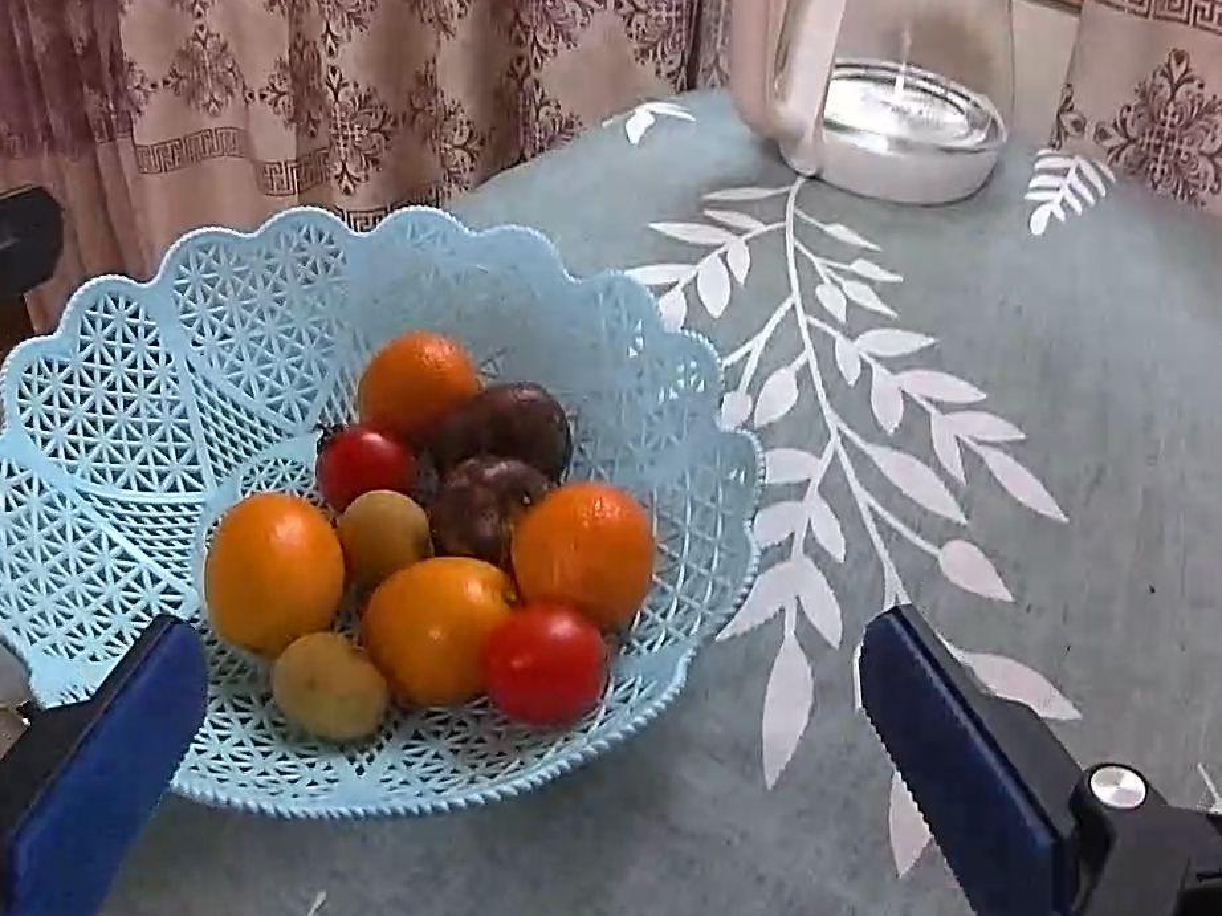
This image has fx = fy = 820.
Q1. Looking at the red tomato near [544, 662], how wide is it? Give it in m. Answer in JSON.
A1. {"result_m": 0.027}

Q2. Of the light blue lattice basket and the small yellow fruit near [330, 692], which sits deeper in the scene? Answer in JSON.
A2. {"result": "light blue lattice basket"}

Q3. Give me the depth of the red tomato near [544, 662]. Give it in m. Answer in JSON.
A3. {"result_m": 0.169}

